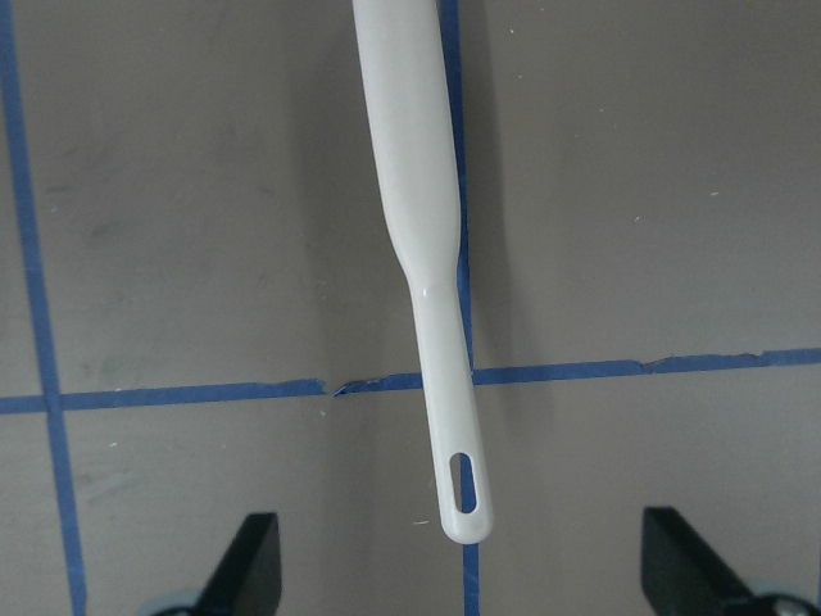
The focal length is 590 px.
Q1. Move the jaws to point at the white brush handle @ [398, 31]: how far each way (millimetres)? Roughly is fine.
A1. 19 left, then 177 up

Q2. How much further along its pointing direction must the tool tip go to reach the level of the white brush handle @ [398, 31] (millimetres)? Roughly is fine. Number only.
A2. 135

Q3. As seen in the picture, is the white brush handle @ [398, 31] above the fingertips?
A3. yes

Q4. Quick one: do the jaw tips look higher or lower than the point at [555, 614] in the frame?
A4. higher

